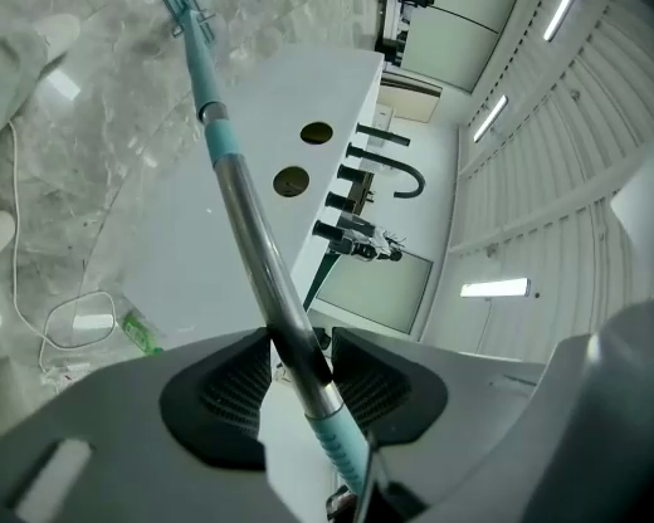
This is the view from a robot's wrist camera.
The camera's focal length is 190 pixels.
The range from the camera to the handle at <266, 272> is 0.1 m.
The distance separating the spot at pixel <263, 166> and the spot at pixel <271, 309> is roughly 0.6 m.
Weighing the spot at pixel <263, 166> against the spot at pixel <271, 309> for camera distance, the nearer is the spot at pixel <271, 309>.
